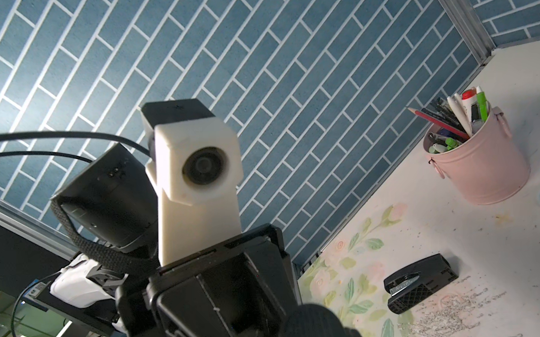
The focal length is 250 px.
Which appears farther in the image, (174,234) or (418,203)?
(418,203)

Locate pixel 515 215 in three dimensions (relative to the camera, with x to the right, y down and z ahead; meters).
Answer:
(0.334, 0.059, 0.306)

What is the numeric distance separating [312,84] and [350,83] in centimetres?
9.7

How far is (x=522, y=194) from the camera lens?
315 mm

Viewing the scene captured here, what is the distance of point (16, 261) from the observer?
2.202 ft

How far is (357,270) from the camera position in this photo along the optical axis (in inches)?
19.06

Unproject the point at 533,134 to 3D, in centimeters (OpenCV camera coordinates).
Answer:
(40.7, -5.0, 35.7)

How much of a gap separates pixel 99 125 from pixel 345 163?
0.58m

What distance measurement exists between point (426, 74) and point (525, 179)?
0.40 meters

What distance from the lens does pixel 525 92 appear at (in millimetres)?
420

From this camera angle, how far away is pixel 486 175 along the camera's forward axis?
1.048 feet

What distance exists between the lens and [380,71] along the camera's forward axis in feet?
2.06

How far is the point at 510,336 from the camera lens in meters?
0.23

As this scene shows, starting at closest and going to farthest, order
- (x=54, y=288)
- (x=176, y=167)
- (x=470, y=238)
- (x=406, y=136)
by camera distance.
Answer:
(x=176, y=167) < (x=470, y=238) < (x=54, y=288) < (x=406, y=136)

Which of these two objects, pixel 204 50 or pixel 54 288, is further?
pixel 204 50

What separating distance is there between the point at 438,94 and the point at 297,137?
1.277 ft

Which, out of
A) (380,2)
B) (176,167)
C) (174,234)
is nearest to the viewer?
(176,167)

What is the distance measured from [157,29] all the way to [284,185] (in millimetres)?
416

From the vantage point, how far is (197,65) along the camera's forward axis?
0.59 metres

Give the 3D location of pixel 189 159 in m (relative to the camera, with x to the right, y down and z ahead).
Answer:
(-0.032, -0.003, 0.107)

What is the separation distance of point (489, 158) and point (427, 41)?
1.398ft

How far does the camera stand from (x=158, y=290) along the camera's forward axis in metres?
0.12

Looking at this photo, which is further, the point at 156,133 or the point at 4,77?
the point at 4,77
